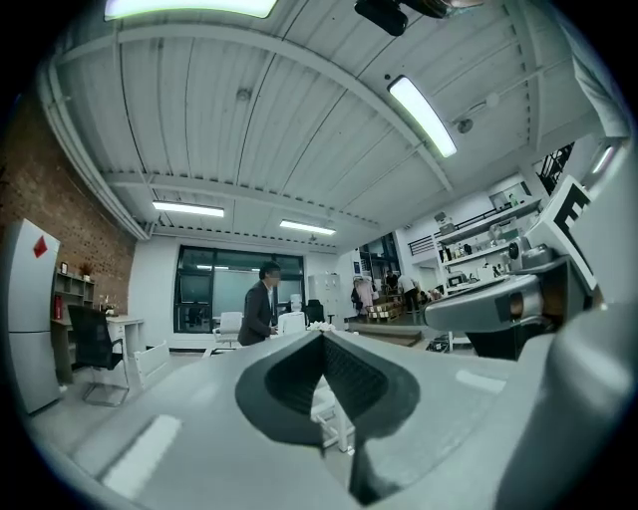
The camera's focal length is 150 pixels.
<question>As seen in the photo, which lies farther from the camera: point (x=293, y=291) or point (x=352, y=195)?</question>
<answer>point (x=293, y=291)</answer>
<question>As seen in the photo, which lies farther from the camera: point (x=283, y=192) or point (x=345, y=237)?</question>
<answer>point (x=345, y=237)</answer>
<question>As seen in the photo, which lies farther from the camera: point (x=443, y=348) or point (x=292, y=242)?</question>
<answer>point (x=292, y=242)</answer>
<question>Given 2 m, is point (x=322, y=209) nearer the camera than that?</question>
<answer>No.</answer>
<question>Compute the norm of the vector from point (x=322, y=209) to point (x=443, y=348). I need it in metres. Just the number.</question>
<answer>3.17</answer>
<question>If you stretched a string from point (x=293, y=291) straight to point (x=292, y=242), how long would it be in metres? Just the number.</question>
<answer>1.50</answer>
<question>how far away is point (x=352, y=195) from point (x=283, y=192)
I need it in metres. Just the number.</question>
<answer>1.22</answer>
